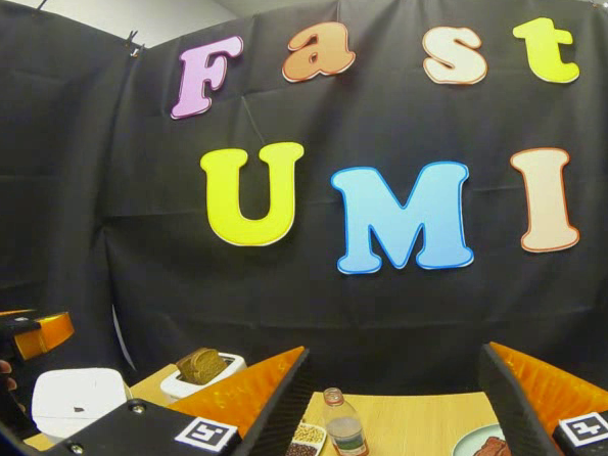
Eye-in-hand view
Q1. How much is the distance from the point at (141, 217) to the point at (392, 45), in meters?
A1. The straight-line distance between the point at (141, 217) and the point at (392, 45) is 0.992 meters.

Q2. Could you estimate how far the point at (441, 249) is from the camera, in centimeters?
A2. The point at (441, 249) has a depth from the camera of 75.0 centimeters.

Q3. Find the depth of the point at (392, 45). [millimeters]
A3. The point at (392, 45) is at a depth of 825 millimeters.

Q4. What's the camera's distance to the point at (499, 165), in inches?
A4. Relative to the camera, the point at (499, 165) sits at a depth of 27.8 inches.

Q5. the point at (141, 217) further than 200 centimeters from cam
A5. No

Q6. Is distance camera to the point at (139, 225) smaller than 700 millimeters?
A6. No

